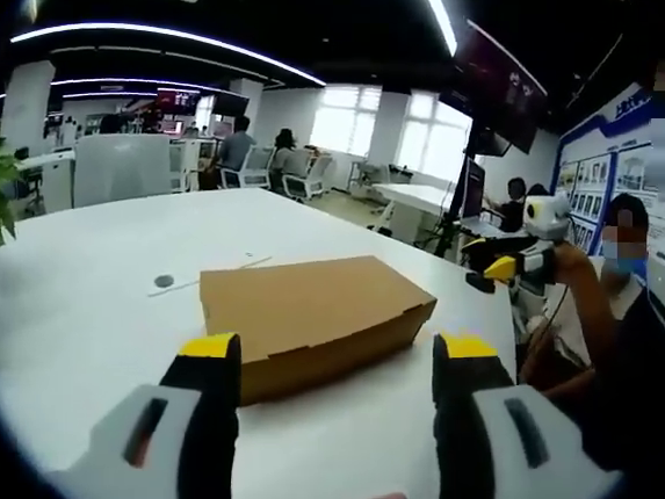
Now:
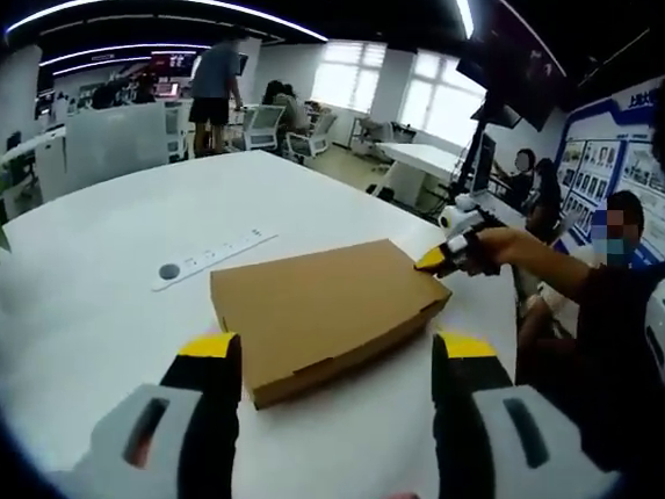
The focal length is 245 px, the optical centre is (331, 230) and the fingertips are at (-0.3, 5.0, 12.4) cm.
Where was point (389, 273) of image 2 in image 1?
[373, 281]
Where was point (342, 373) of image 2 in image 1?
[327, 377]
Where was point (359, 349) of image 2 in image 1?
[341, 344]
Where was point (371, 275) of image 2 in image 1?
[354, 281]
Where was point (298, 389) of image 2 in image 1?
[282, 386]
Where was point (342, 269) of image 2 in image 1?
[326, 276]
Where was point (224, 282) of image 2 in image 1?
[214, 283]
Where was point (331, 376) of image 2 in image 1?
[315, 378]
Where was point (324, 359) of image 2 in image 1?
[301, 347]
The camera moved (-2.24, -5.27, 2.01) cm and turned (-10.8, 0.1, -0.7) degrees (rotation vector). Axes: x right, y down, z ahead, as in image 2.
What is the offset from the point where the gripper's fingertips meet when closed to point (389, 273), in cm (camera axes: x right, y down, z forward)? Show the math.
Same point in image 1: (373, 281)
Lens distortion: small
Corrected for the turn = (373, 281) rotated by (10.8, -0.1, 0.7) degrees = (371, 235)
Shift in y = 235 - 273 = -38 px
Pixels from centre = 235 - 230 = 5 px
Depth = (focal length * move down - pixels from centre * move ahead) / shift = (245 * (-5.27) - 5 * 2.01) / (-38) = (-1291.15 - 10.05) / (-38) = -1301.2 / (-38) = 34.2 cm
Right of the camera ~ 8.3 cm
Down from the camera ~ 6.2 cm
Offset = (right, down, depth) - fingertips = (8.3, 6.2, 34.2) - (-0.3, 5.0, 12.4) = (8.6, 1.2, 21.8) cm
Between the fingers? no
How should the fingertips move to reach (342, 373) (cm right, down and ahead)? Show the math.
Same point in image 1: (327, 377)
Lens distortion: large, but it has little effect on this depth
Corrected for the turn = (327, 377) rotated by (10.8, -0.1, 0.7) degrees = (326, 320)
Shift in y = 320 - 373 = -53 px
Pixels from centre = 320 - 230 = 90 px
Depth = (focal length * move down - pixels from centre * move ahead) / shift = (245 * (-5.27) - 90 * 2.01) / (-53) = (-1291.15 - 180.9) / (-53) = -1472.05 / (-53) = 27.8 cm
Right of the camera ~ 1.5 cm
Down from the camera ~ 18.5 cm
Offset = (right, down, depth) - fingertips = (1.5, 18.5, 27.8) - (-0.3, 5.0, 12.4) = (1.8, 13.5, 15.4) cm
Between the fingers? no
